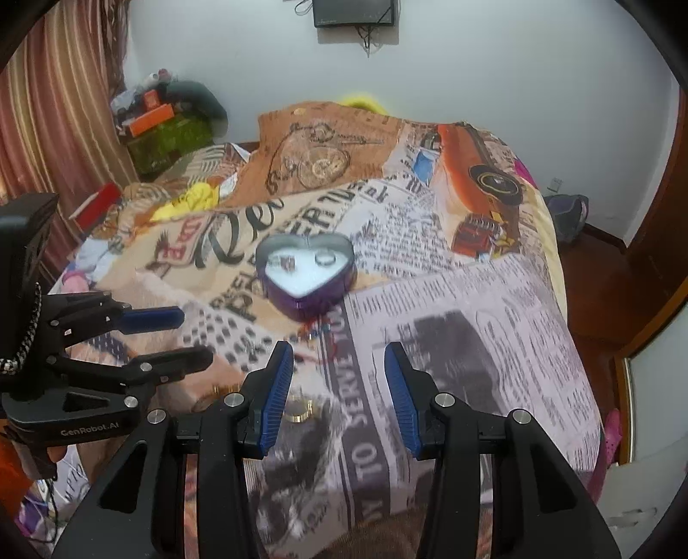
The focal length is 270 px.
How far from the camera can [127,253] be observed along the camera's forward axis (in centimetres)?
36.6

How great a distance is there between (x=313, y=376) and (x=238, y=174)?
2.157ft

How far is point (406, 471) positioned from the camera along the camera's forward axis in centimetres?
12.7

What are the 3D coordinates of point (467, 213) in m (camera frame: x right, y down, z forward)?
(0.264, -0.142, 0.473)

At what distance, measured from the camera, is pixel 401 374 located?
3.66 inches

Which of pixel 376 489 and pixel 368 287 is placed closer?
pixel 376 489

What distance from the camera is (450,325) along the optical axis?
22.9 centimetres

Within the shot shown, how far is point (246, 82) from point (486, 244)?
164.8cm

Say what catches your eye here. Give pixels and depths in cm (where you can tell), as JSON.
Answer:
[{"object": "silvery ring", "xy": [325, 258]}, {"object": "heart-shaped tin", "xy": [306, 275], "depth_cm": 25.3}, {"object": "printed bedspread", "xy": [452, 301], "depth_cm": 25.0}, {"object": "gold ring", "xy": [298, 411]}]

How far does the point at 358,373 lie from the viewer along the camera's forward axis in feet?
0.661

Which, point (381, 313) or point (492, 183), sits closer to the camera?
point (381, 313)

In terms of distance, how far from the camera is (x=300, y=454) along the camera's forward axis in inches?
5.65

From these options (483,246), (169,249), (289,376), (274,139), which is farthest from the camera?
(274,139)

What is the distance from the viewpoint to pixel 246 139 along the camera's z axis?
153.3cm

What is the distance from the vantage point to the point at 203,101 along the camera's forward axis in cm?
119.5

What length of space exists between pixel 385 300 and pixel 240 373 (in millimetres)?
151

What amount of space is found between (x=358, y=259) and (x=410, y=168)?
0.347m

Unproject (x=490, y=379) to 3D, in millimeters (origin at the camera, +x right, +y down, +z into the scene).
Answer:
(128, 79, 182)
